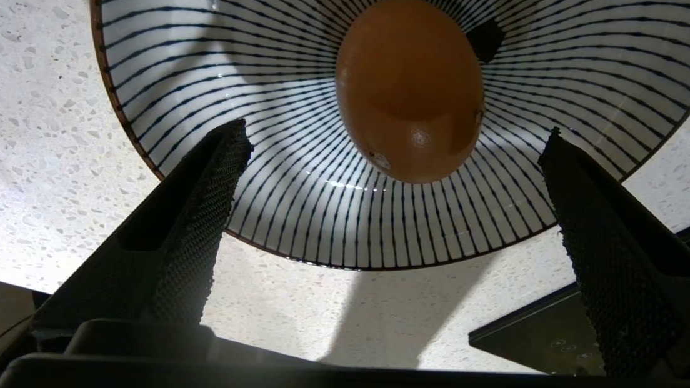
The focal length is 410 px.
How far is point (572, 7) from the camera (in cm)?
13.0
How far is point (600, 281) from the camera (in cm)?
8.9
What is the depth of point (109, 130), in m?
0.153
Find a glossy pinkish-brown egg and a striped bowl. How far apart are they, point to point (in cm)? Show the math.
Glossy pinkish-brown egg: at (409, 89), depth ≈ 10.3 cm
Striped bowl: at (205, 51), depth ≈ 12.6 cm
Gap in the image plane ≈ 6.3 cm
Depth gap = 12.6 - 10.3 = 2.3 cm
Straight-line distance = √(gap in the image plane² + depth gap²) = √(6.3² + 2.3²) = 6.7 cm
